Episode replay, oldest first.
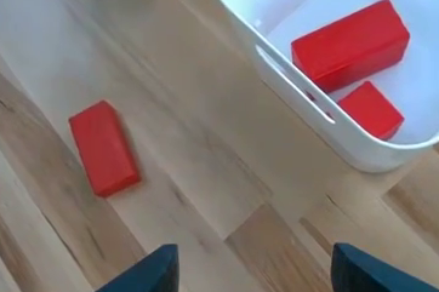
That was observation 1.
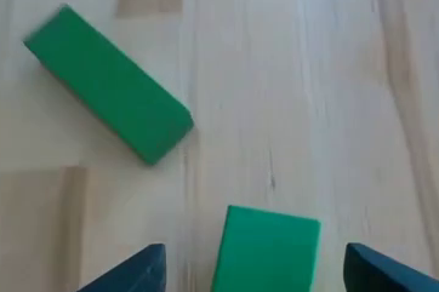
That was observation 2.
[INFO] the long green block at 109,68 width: 0.025m
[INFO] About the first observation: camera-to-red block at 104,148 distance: 0.270m
